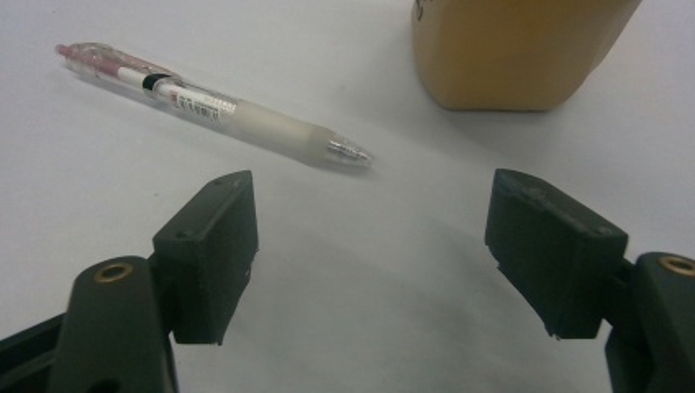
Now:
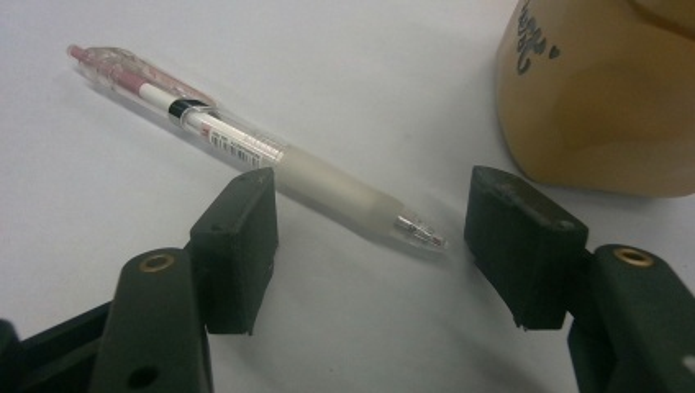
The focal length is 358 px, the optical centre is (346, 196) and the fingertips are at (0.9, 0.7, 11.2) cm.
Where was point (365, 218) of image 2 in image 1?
[304, 148]
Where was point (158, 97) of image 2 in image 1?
[132, 76]
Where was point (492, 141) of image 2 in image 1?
[415, 86]
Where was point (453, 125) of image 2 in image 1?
[382, 76]
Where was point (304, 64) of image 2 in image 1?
[253, 41]
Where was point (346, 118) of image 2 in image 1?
[291, 79]
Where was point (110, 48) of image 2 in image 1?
[90, 43]
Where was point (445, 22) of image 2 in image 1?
out of view
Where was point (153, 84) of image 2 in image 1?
[128, 66]
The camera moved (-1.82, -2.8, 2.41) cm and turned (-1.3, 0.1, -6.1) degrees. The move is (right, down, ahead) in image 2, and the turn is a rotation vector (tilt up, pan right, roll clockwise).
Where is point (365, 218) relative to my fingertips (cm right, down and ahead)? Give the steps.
Same point in image 1: (304, 148)
Lens distortion: small
With the camera's turn undone = (304, 148) rotated by (1.3, -0.1, 6.1) degrees = (309, 135)
Parallax in y = 135 − 218 = -83 px
Pixels from centre = 135 − 196 = -61 px
Depth = (focal length × move down − pixels from centre × move ahead) / parallax = (358 × (-2.8) − (-61) × 2.41) / (-83) = (-1002.4 − (-147.01)) / (-83) = -855.39 / (-83) = 10.3 cm
Right of the camera = (x − centre x) × depth / focal length = (365 − 346) × 10.3 / 358 = 0.5 cm
Down from the camera = (y − centre y) × depth / focal length = (218 − 196) × 10.3 / 358 = 0.6 cm
Offset = (right, down, depth) − fingertips = (0.5, 0.6, 10.3) − (0.9, 0.7, 11.2) = (-0.4, -0.1, -0.9) cm
Between the fingers? yes
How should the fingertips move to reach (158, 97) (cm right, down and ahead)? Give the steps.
Same point in image 1: (132, 76)
Lens distortion: small
With the camera's turn undone = (132, 76) rotated by (1.3, -0.1, 6.1) degrees = (144, 44)
Parallax in y = 44 − 97 = -53 px
Pixels from centre = 44 − 196 = -152 px
Depth = (focal length × move down − pixels from centre × move ahead) / parallax = (358 × (-2.8) − (-152) × 2.41) / (-53) = (-1002.4 − (-366.32)) / (-53) = -636.08 / (-53) = 12.0 cm
Right of the camera = (x − centre x) × depth / focal length = (158 − 346) × 12.0 / 358 = -6.3 cm
Down from the camera = (y − centre y) × depth / focal length = (97 − 196) × 12.0 / 358 = -3.3 cm
Offset = (right, down, depth) − fingertips = (-6.3, -3.3, 12.0) − (0.9, 0.7, 11.2) = (-7.2, -4.0, 0.8) cm
Between the fingers? no
